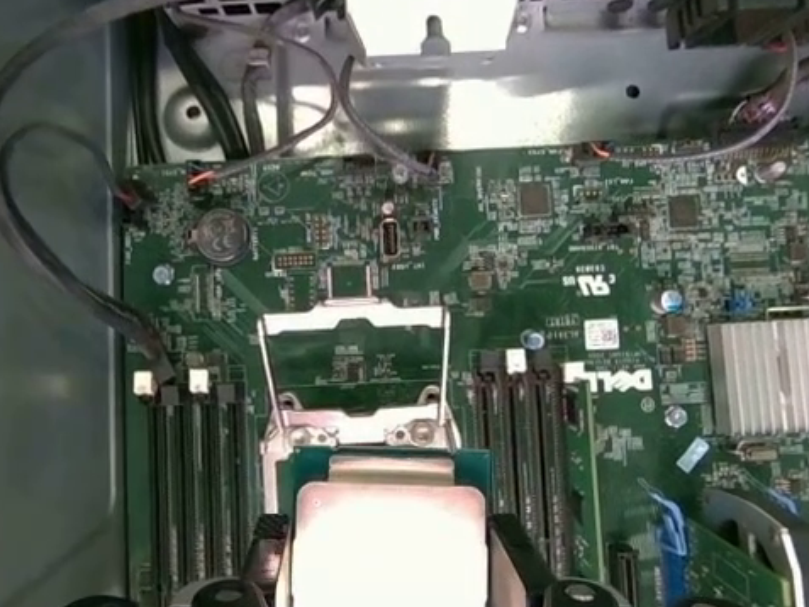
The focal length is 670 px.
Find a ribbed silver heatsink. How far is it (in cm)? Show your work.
Pixel: (775, 375)
Opposite edges: (774, 319), (783, 434)
Size in pixels = sqrt((783 - 774)**2 + (434 - 319)**2) = 115 px
Real size ~ 4.2 cm
Depth = focal length * real size / size in pixels = 670 * 4.2 / 115 = 24.5 cm
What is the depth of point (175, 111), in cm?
28.5
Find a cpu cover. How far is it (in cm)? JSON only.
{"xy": [357, 428], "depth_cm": 24.8}
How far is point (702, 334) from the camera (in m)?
0.257
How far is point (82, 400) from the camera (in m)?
0.228
